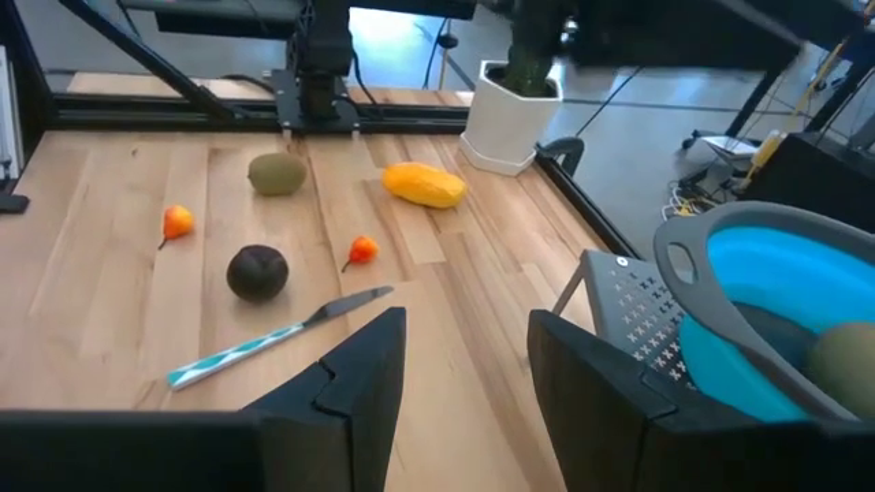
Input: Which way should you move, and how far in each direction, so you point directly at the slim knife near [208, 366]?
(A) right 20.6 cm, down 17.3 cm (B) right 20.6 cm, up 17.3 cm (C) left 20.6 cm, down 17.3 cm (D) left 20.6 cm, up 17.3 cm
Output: (C)
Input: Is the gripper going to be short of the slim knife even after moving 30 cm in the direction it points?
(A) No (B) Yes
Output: (A)
